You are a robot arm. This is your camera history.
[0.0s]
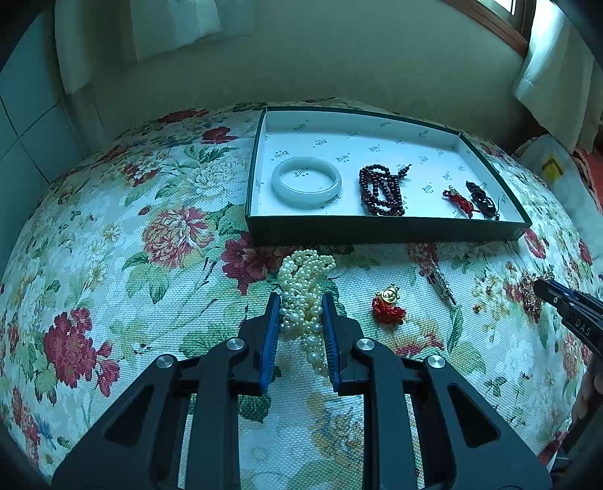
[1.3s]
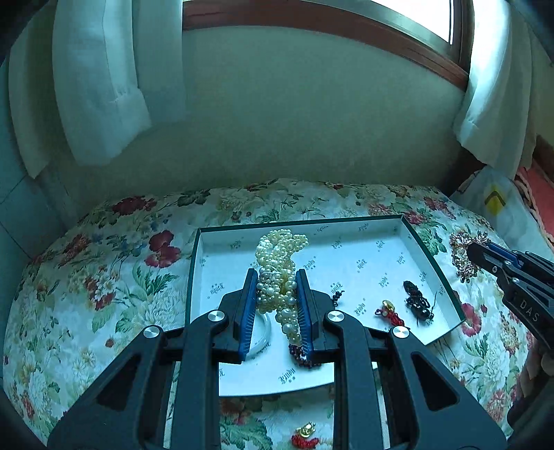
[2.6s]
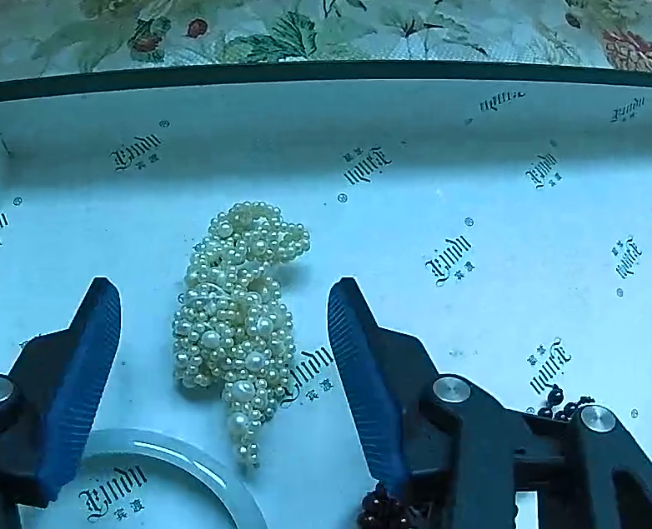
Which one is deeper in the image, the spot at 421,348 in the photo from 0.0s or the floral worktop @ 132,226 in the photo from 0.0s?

It's the floral worktop @ 132,226 in the photo from 0.0s.

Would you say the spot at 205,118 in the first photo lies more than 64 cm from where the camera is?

No.

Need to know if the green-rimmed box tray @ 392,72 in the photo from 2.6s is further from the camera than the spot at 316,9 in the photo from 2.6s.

No.

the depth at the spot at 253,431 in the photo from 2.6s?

12.4 cm from the camera.

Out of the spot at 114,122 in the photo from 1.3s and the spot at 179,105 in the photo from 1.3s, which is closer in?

The spot at 114,122 in the photo from 1.3s, it seems.

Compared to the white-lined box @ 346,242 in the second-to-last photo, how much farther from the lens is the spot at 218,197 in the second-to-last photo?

10.3 cm.

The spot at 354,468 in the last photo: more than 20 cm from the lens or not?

No.

